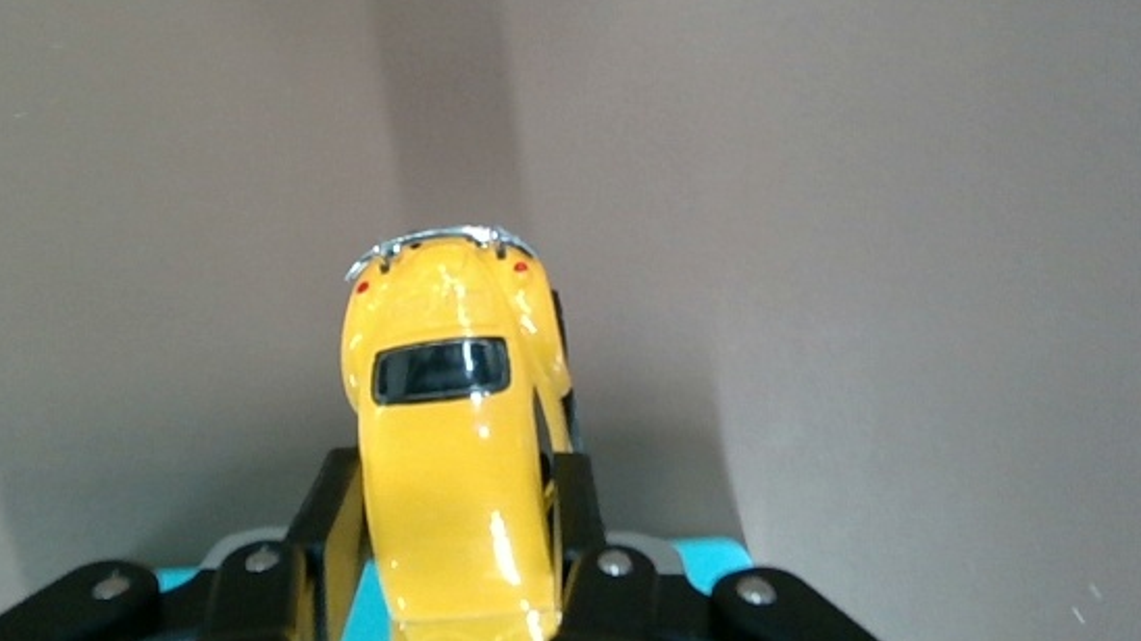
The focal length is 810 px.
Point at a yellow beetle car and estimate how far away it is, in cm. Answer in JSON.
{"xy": [454, 361], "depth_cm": 15.3}
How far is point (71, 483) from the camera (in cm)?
36.8
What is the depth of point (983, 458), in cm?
30.7
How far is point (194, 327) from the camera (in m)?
0.34
